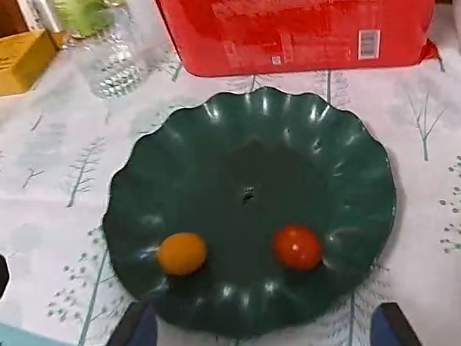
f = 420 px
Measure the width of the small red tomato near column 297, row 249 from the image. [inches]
1.3 inches
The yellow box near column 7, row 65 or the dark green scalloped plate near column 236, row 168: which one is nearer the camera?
the dark green scalloped plate
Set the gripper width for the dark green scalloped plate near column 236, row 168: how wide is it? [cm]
23.6 centimetres
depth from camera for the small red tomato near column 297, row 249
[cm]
29.4 centimetres
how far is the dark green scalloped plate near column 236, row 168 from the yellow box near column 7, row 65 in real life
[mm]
407 millimetres
